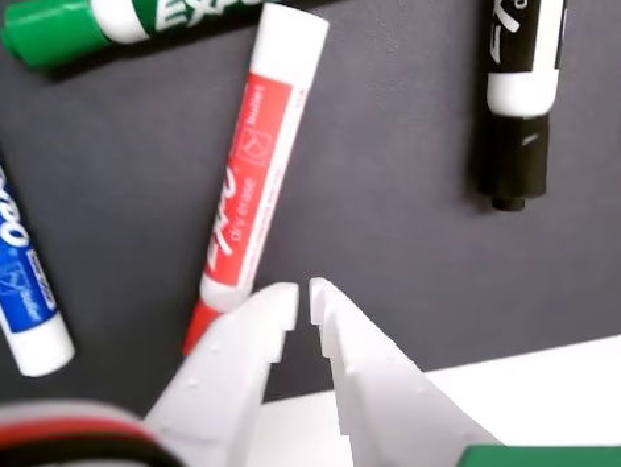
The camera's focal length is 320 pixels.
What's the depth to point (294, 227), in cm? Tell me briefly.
The distance between the lens and point (294, 227) is 12.8 cm.
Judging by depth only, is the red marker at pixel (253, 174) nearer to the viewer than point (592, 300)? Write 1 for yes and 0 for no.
1
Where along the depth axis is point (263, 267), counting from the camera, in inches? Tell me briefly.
Seen from the camera, point (263, 267) lies at a depth of 5.2 in.
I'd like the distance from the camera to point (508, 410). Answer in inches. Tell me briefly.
The distance from the camera to point (508, 410) is 6.5 in.
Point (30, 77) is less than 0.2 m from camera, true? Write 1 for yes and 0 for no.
1
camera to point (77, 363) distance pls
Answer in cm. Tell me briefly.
The depth of point (77, 363) is 13.8 cm.
